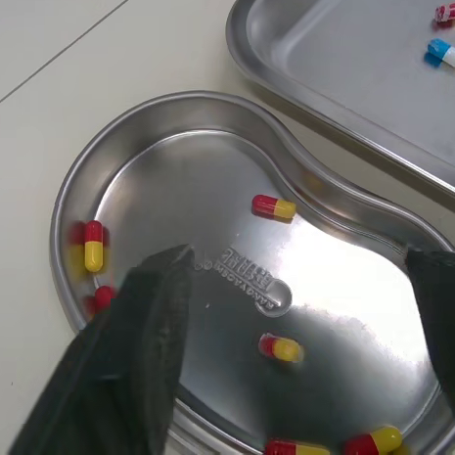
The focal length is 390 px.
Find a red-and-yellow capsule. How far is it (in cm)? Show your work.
Position in the image: (270, 205)
Opposite edges: (252, 201), (295, 212)
Apparent span = √((295 - 252)² + (212 - 201)²) = 44 px
Physical span ≈ 1.9 cm
Depth = focal length × physical span / apparent span = 390 × 1.9 / 44 = 16.8 cm
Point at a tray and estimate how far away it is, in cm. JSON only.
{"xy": [340, 49], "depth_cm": 20.3}
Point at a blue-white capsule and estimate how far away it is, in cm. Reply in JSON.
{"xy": [453, 56], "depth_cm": 19.6}
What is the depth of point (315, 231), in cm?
15.9
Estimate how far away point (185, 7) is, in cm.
21.4
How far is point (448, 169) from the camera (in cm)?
14.9
